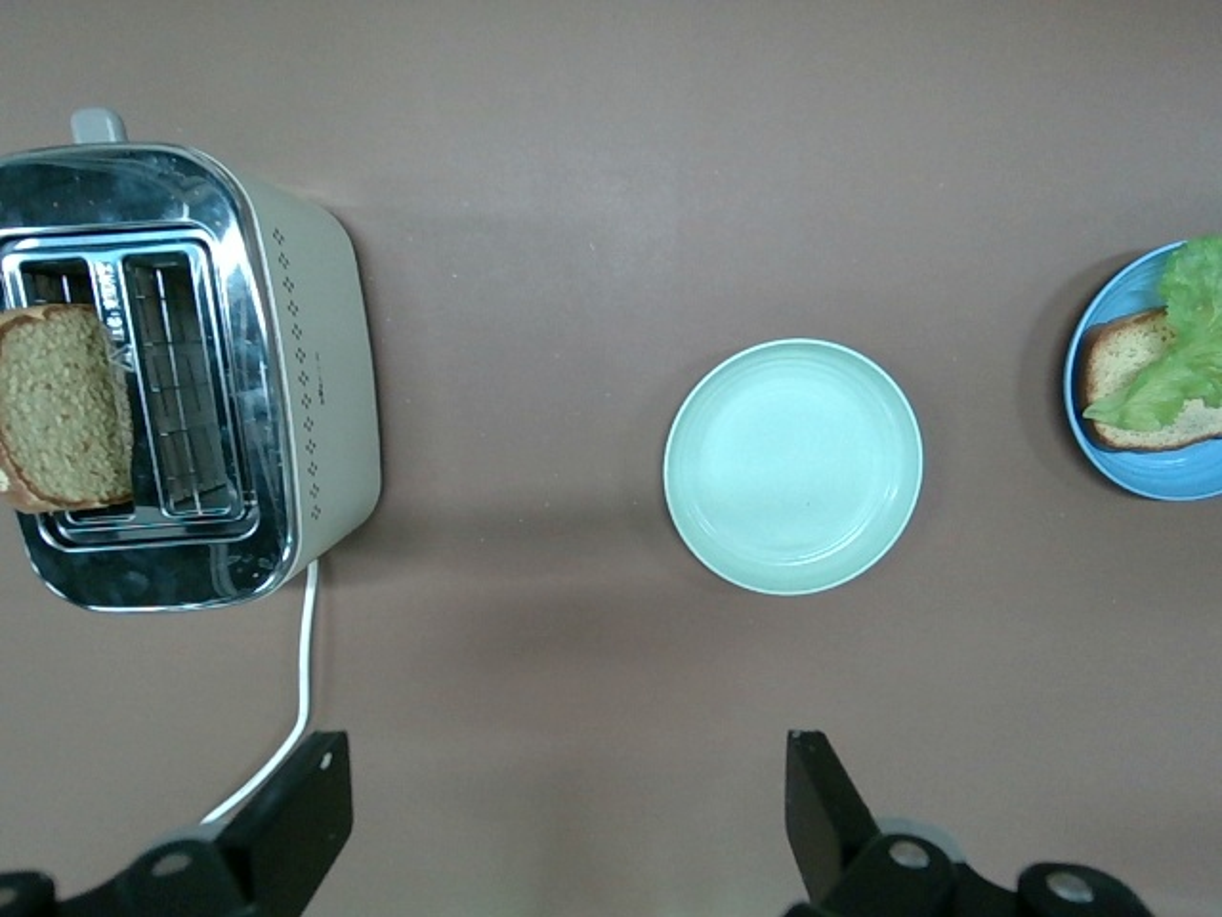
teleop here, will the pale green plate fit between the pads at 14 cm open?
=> nope
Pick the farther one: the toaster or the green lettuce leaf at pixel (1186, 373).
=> the green lettuce leaf
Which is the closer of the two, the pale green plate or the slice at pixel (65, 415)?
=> the slice
